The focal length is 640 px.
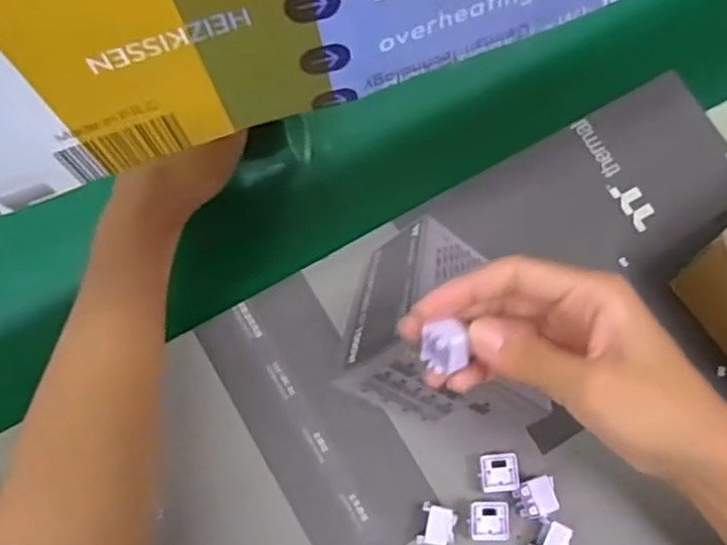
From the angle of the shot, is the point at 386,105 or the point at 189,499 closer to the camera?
the point at 189,499

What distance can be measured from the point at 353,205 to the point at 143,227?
217 millimetres

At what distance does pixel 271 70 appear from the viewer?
0.161 meters

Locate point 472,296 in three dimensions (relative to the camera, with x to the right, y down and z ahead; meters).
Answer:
(0.048, 0.011, 0.275)

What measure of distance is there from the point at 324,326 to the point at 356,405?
0.168ft

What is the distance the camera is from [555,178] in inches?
16.15

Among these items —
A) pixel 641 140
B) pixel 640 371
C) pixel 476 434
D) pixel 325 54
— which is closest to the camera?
pixel 325 54

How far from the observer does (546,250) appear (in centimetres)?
39.2

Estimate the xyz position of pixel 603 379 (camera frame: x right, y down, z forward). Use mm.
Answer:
(97, 44, 245)

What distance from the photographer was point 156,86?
0.511ft

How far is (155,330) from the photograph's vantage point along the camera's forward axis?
1.099 feet

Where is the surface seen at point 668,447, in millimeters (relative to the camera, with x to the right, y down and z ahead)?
(125, 72, 242)

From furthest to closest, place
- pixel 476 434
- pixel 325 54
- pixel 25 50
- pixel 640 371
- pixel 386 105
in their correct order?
pixel 386 105, pixel 476 434, pixel 640 371, pixel 325 54, pixel 25 50

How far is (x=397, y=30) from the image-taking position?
6.37 inches

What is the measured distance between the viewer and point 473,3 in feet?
0.536

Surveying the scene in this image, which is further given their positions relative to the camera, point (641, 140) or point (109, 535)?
point (641, 140)

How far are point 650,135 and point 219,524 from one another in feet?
1.179

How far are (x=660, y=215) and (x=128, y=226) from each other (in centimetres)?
31.1

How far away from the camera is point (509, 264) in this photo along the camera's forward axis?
274 millimetres

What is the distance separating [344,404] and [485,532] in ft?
0.350

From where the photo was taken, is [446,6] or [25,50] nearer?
[25,50]

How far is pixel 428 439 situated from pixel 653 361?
0.147m

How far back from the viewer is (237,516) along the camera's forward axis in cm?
35.7
